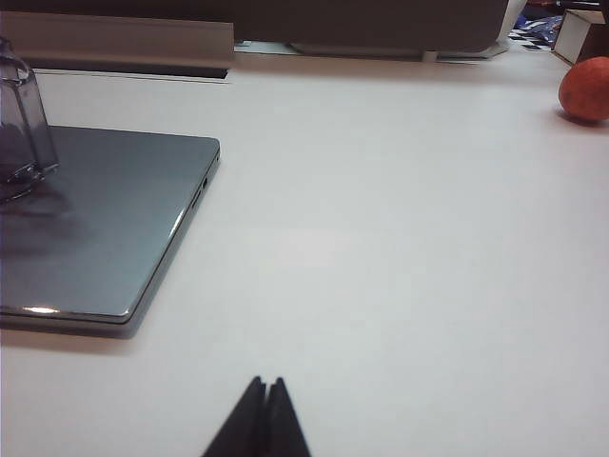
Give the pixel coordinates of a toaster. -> Not in the image
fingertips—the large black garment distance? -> Not in frame
Locate the cup with one point. -> [19, 114]
